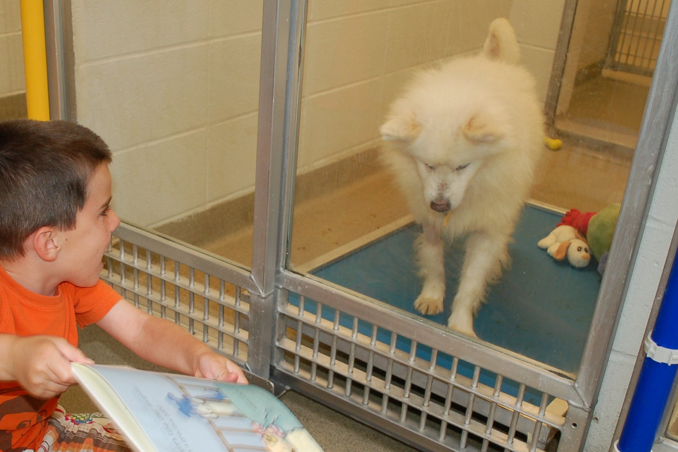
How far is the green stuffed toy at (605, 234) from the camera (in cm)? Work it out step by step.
Endpoints: (617, 203), (598, 273)
True size ~ 11.1 cm
Size in pixels = sqrt((617 - 598)**2 + (273 - 203)**2) = 73 px
Focal length ~ 790 px
Depth = focal length * true size / size in pixels = 790 * 11.1 / 73 = 120.1 cm
